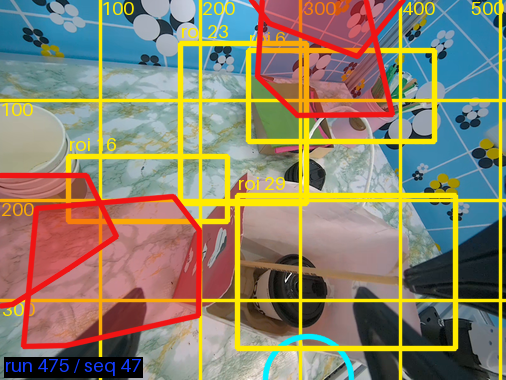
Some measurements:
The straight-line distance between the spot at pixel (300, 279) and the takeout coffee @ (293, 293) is 2.1 cm.
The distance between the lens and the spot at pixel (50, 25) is 39.6 cm.
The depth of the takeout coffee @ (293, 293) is 30.1 cm.
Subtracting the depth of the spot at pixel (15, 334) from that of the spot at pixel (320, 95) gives 46.4 cm.
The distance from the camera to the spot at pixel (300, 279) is 31.0 cm.
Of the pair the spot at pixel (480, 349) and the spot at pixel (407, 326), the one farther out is the spot at pixel (480, 349).
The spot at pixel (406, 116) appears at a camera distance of 74.3 cm.
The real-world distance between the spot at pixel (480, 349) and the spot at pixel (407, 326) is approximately 52.1 cm.
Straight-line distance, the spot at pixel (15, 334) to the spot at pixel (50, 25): 50.3 cm.
